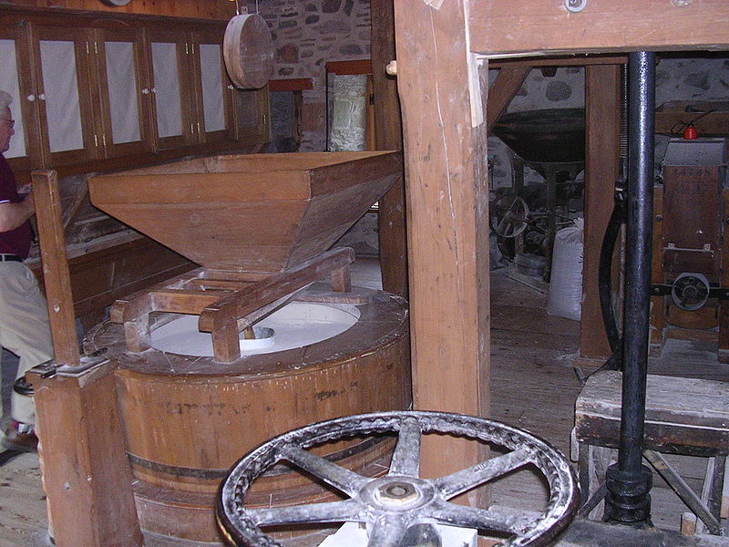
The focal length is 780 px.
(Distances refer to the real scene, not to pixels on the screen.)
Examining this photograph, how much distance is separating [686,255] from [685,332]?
0.63 meters

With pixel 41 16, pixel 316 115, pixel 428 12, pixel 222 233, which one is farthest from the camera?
pixel 316 115

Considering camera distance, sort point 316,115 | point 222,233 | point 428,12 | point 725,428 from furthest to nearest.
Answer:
point 316,115 > point 222,233 > point 725,428 > point 428,12

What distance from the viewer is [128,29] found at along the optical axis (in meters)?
5.22

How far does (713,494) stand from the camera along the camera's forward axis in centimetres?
281

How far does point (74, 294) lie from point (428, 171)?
3482 millimetres

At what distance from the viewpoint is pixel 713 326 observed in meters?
5.10

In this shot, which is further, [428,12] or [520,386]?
[520,386]

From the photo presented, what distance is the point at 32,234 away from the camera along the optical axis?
14.3 feet

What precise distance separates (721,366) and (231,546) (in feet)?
10.7

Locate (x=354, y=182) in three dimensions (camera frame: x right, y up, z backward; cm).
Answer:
(-5, 40, -346)

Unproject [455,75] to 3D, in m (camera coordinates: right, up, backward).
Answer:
(0.25, 0.55, -2.18)

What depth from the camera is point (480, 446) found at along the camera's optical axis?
2486 mm

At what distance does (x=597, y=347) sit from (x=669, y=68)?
11.6ft

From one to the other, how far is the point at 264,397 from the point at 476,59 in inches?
62.9

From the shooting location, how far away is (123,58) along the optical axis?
17.1ft

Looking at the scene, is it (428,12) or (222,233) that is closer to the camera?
(428,12)

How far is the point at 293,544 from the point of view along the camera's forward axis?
10.4 ft

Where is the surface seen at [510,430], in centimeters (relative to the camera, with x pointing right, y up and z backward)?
(33, -36, -177)

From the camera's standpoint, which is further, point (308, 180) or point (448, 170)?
point (308, 180)

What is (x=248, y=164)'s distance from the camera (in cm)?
433

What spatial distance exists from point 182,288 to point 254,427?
2.57 feet

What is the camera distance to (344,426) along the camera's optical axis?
1.88 metres
